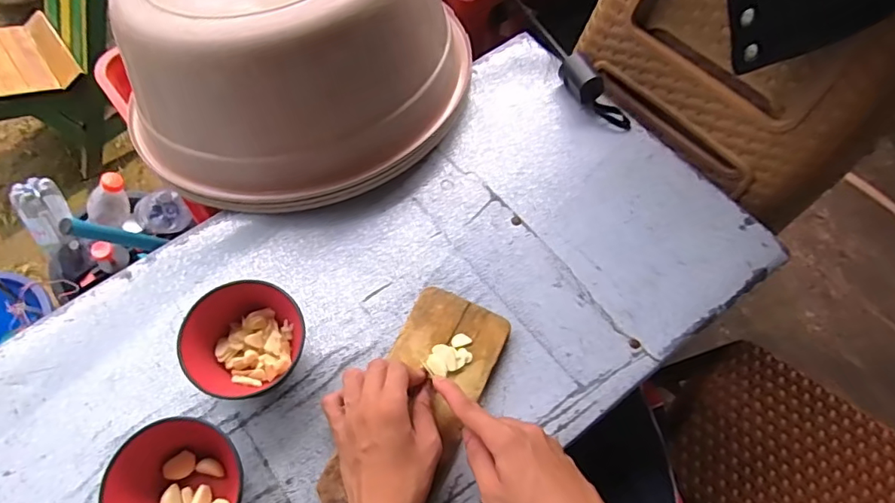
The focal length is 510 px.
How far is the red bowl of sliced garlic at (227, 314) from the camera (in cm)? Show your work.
Endpoints: (176, 340), (305, 340)
Actual span ≈ 12.0 cm
Span in the image = 305 - 176 = 129 px
Depth = focal length * actual span / span in the image = 510 * 12.0 / 129 = 47.4 cm
